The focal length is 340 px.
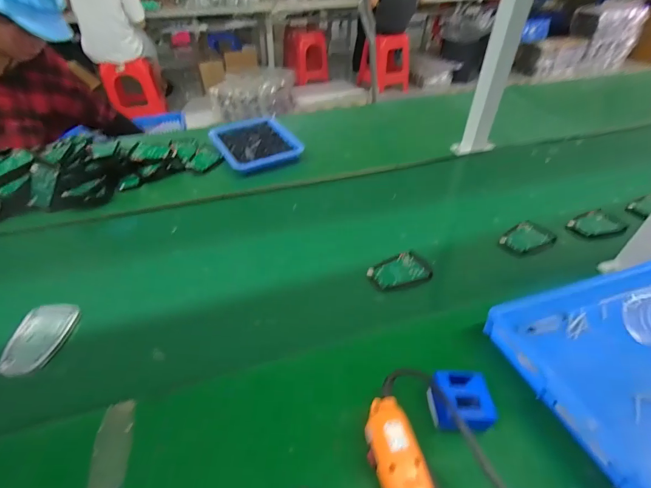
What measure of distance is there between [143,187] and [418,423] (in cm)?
69.1

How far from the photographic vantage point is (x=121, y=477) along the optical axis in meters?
0.330

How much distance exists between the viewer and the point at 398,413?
1.122 feet

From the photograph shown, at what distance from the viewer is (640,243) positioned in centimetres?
51.4

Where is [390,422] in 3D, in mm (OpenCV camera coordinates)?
(62, 171, 328)

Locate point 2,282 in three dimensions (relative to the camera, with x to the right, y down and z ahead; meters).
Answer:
(-0.571, 0.068, 0.587)

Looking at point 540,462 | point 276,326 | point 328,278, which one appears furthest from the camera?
point 328,278

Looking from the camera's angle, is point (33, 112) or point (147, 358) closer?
point (147, 358)

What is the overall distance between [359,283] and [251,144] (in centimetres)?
48.1

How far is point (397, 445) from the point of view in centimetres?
31.3

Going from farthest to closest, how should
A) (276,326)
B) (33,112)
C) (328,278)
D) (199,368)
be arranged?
(33,112)
(328,278)
(276,326)
(199,368)

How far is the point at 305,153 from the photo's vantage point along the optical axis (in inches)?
32.29

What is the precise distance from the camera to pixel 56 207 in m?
0.663

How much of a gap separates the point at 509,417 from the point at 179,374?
1.304 feet

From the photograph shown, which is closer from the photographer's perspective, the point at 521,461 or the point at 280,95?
the point at 521,461

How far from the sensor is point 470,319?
500 millimetres

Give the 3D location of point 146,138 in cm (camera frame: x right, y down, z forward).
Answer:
(-43.6, -25.5, 82.0)

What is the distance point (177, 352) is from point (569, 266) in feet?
1.989

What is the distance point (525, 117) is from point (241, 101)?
2112 millimetres

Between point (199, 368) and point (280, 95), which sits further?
point (280, 95)

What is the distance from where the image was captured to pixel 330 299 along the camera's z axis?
1.698 ft

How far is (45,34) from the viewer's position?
86.4 cm

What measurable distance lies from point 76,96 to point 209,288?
104.1cm
